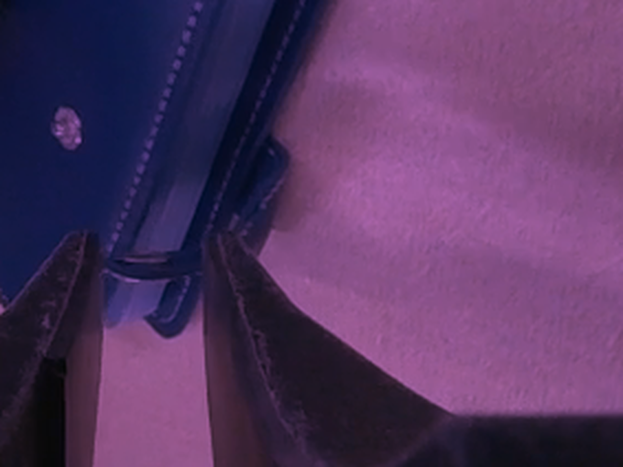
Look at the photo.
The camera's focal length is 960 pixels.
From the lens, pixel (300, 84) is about 0.18 meters away.
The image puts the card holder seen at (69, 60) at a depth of 0.18 meters.
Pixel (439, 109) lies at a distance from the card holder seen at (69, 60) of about 0.07 meters.
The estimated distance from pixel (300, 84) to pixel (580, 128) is 0.05 meters.
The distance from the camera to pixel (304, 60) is 0.18 meters.
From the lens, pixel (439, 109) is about 0.17 meters away.
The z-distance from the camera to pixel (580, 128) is 0.16 meters.
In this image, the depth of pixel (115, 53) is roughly 0.17 meters.
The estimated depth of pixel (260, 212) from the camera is 0.19 meters.
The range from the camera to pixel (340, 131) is 0.18 meters.
